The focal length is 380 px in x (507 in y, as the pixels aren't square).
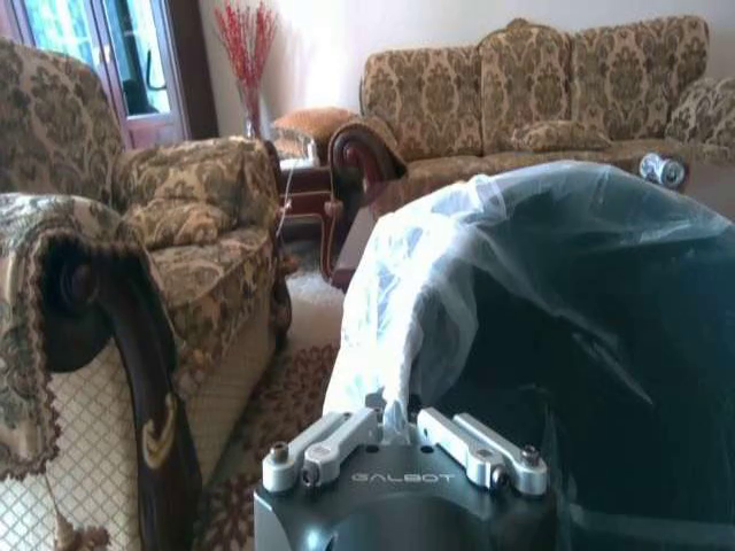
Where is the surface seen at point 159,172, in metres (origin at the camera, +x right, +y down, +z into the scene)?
(-0.789, -0.293, 1.366)

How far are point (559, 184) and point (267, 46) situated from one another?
276.2 centimetres

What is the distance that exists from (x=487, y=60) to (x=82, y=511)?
2.456 metres

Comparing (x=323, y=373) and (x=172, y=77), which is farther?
(x=172, y=77)

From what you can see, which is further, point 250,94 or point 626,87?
point 250,94

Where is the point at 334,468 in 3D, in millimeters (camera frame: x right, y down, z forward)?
(-12, 47, 121)

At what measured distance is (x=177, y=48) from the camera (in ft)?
7.572

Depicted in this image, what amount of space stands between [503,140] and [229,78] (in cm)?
196.4

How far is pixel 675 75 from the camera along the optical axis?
84.64 inches

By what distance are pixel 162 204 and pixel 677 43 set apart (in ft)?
9.078

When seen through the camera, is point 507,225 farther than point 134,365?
No

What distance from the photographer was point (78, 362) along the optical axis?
62.8cm

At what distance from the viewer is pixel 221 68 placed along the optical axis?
2.682 metres

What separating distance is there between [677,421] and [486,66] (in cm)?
238.9

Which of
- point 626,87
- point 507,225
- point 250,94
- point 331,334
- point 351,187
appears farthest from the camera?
point 250,94

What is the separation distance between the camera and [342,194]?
196.2cm

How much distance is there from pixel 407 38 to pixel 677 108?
1.682 metres

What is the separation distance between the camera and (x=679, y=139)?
209.1cm

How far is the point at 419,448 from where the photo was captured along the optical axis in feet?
0.453

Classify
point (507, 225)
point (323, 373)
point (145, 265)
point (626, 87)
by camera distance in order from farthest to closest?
point (626, 87) → point (323, 373) → point (145, 265) → point (507, 225)

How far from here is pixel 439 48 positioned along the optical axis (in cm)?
232.9

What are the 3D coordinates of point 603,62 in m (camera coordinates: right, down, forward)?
(1.390, -0.968, 2.194)

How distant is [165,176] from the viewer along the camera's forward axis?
1350 mm
